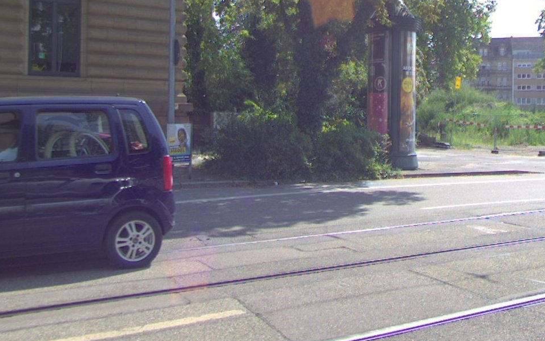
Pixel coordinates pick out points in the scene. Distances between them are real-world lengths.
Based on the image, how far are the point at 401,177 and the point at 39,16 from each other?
20.2 m

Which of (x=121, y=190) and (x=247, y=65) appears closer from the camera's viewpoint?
(x=121, y=190)

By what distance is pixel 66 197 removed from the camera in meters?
5.32

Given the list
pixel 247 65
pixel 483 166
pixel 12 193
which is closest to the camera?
pixel 12 193

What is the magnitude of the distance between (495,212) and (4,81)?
46.4 ft

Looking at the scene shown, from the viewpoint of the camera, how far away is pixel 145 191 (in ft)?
18.6

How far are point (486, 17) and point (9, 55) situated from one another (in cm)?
3213

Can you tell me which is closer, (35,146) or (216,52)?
(35,146)

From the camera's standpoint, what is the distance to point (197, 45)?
2295 centimetres

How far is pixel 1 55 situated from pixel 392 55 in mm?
11422

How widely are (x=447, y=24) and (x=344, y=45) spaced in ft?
75.1

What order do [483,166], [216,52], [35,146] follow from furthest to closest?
[216,52], [483,166], [35,146]

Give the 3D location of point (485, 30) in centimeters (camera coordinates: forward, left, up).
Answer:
(3768, -1469, 923)

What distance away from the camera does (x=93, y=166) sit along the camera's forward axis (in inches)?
213

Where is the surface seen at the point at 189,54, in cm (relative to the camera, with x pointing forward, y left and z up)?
(2240, 333, 450)

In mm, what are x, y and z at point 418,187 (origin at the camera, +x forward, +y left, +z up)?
(11323, -2938, -324)

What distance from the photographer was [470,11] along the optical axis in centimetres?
3489

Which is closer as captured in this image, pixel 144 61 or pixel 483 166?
pixel 483 166

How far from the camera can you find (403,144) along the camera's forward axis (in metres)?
16.6

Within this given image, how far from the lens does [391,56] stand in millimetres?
16235

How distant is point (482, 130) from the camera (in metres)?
44.7

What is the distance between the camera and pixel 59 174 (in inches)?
211

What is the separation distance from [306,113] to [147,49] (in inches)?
255
